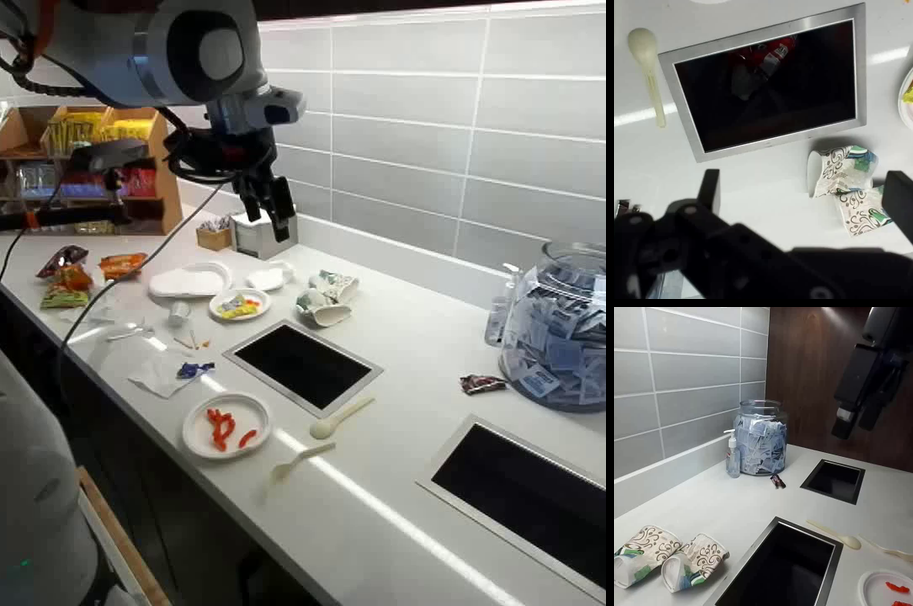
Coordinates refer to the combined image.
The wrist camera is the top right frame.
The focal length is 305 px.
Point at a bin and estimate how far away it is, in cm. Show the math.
Location: (860, 66)
Opposite edges: (678, 111), (865, 64)
Apparent span = sqrt((865 - 678)^2 + (111 - 64)^2) = 193 px
True span ≈ 28.8 cm
Depth = focal length * true span / apparent span = 305 * 28.8 / 193 = 45.5 cm
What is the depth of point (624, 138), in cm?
48.9
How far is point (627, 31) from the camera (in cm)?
40.5
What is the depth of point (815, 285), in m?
0.07
